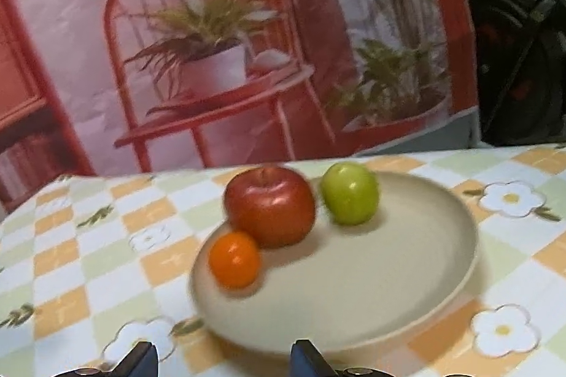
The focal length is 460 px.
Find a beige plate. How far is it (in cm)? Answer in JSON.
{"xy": [404, 269], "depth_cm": 28.0}
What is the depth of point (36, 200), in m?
0.658
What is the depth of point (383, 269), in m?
0.288
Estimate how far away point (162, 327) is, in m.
0.319
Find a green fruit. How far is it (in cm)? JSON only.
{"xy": [348, 194], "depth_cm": 32.3}
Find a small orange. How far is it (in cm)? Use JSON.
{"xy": [236, 258], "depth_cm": 30.8}
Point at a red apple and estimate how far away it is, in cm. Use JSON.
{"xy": [272, 205], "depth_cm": 31.4}
